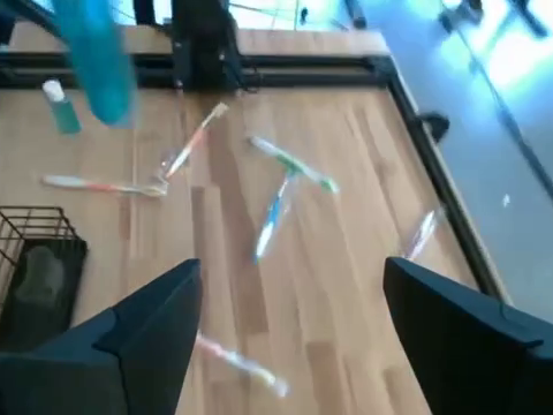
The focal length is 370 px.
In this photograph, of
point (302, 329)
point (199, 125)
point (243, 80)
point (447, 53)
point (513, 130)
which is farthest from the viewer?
point (447, 53)

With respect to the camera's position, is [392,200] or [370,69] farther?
[370,69]

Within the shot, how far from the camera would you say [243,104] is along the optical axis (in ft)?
2.23

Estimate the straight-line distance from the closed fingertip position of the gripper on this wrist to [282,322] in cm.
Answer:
40.2

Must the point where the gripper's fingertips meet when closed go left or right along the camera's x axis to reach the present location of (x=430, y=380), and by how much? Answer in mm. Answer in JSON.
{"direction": "right", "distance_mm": 28}

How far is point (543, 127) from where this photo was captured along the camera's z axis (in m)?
2.17

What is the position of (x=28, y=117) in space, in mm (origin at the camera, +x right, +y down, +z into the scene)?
(-408, -148, 593)

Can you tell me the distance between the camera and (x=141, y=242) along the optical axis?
0.51 m

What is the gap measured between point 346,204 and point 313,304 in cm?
17.6

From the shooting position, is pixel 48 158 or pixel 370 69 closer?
pixel 48 158

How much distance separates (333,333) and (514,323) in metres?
0.45

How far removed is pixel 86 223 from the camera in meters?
0.52

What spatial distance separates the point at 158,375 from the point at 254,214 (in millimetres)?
493

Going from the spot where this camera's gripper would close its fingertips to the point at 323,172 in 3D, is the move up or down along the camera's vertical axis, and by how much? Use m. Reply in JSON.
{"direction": "up", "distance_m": 0.077}

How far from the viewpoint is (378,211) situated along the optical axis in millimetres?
603

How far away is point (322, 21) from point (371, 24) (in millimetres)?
349

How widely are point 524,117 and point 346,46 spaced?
190.9cm

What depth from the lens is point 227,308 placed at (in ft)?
1.60

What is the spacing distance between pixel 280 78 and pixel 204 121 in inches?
7.15

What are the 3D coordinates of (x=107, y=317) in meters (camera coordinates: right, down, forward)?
(-0.031, 0.020, 0.068)

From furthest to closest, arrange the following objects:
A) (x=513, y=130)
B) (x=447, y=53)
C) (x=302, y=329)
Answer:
(x=447, y=53) → (x=513, y=130) → (x=302, y=329)

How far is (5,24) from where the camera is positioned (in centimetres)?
65.8

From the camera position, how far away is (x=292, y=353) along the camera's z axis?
1.544 feet

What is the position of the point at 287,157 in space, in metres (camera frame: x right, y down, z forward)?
(0.018, -0.084, 0.629)

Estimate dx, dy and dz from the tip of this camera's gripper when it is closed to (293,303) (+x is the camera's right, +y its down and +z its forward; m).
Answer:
(0.015, 0.112, 0.395)

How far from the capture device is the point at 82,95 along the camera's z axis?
2.078 ft

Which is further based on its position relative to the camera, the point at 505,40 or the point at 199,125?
the point at 505,40
